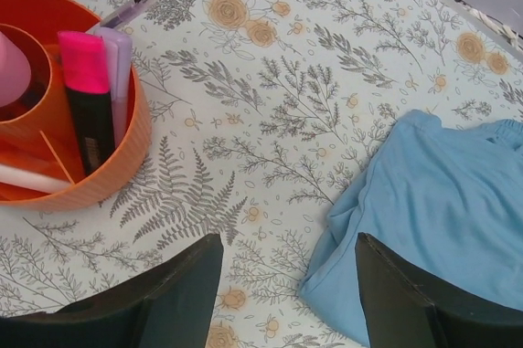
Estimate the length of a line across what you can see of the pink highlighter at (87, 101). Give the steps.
True size ≈ 2.6 cm
Endpoints: (69, 104), (109, 98)
Size in pixels = √((109 − 69)² + (104 − 98)²) = 40 px
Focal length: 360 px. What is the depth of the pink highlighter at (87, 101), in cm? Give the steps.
Distance = focal length × true size / size in pixels = 360 × 2.6 / 40 = 23.4 cm
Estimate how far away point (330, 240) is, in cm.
34.7
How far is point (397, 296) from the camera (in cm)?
9.3
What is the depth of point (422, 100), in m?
0.408
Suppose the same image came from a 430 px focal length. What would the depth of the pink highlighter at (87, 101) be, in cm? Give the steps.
Distance = focal length × true size / size in pixels = 430 × 2.6 / 40 = 27.9 cm
